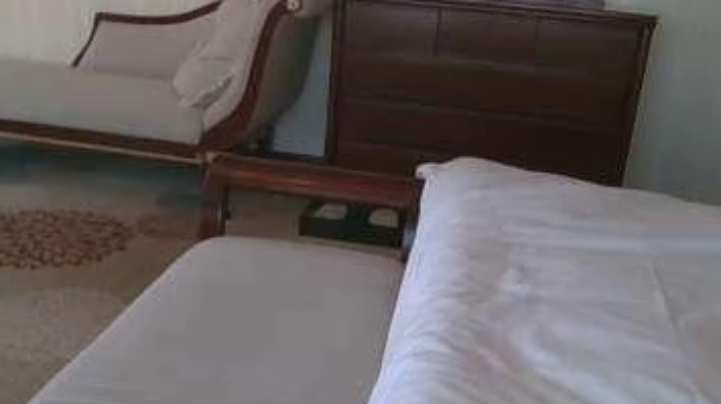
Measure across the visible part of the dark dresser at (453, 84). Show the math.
True size ≈ 113.7 cm
Edges: (332, 78), (639, 95)
Size in pixels = √((639 − 332)² + (95 − 78)²) = 307 px
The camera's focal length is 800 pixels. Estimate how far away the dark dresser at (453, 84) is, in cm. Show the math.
Distance = focal length × true size ÷ size in pixels = 800 × 113.7 ÷ 307 = 296.3 cm
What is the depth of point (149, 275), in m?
2.516
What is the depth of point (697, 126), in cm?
335.5
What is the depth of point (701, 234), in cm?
132.1
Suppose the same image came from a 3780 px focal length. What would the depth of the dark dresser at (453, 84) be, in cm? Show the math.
Distance = focal length × true size ÷ size in pixels = 3780 × 113.7 ÷ 307 = 1400.0 cm
